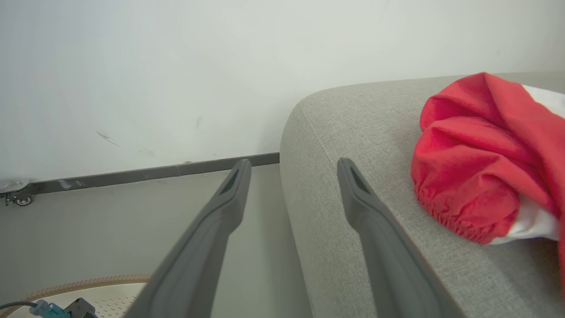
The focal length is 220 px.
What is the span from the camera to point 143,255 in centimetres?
56.7

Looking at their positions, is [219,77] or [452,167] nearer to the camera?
[452,167]

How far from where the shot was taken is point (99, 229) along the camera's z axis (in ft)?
2.052

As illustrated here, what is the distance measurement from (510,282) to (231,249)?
542 millimetres

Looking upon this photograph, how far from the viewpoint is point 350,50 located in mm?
588

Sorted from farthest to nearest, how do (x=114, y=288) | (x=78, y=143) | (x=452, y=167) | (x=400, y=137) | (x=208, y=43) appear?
(x=78, y=143)
(x=208, y=43)
(x=114, y=288)
(x=400, y=137)
(x=452, y=167)

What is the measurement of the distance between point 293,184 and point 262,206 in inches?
12.85

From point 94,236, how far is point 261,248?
0.479m

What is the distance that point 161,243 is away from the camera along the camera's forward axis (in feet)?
1.951

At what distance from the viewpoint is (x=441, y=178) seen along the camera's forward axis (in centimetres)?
16.4

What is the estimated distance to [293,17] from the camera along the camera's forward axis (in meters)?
0.521

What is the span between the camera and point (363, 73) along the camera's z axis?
0.638m

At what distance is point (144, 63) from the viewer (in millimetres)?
542

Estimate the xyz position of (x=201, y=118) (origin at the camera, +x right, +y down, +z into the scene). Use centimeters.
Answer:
(-24.9, -17.6, 66.2)

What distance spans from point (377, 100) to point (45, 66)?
0.769 m

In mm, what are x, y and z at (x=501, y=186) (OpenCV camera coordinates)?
(147, 7, 142)

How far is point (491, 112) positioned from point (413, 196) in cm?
9.7

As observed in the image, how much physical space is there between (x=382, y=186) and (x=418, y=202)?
41mm

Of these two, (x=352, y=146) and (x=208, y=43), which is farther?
(x=208, y=43)

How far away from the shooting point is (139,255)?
1.861 ft

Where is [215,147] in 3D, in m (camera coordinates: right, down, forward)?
(-0.230, -0.097, 0.739)

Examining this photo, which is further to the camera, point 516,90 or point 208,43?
point 208,43

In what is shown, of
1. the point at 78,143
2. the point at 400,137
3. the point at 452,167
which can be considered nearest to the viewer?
the point at 452,167
